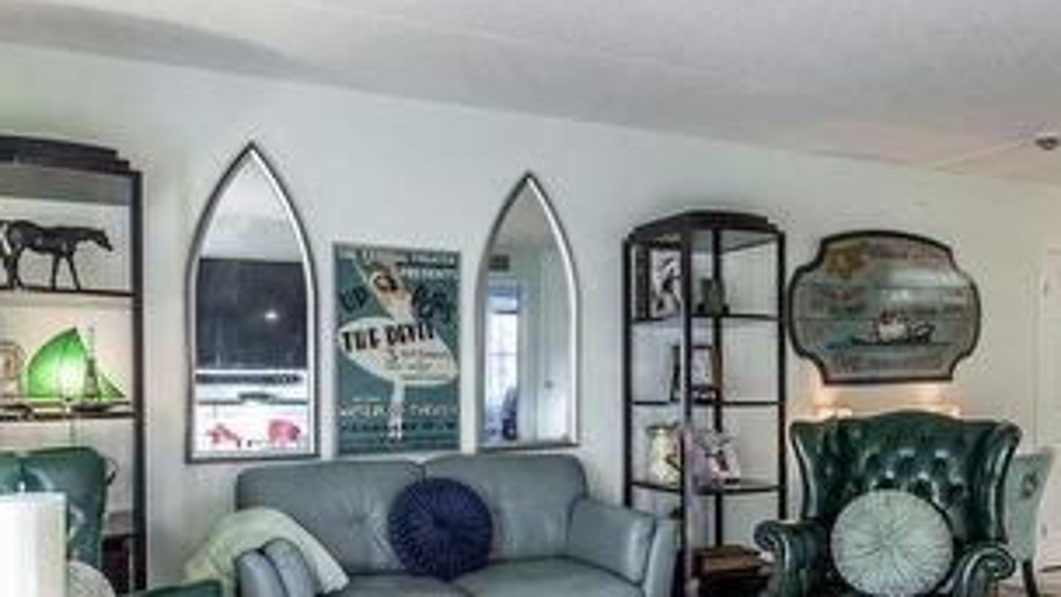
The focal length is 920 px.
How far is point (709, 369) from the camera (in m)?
4.40
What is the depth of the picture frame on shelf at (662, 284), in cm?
440.6
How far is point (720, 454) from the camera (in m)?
4.21
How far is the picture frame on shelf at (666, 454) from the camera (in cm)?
424.4
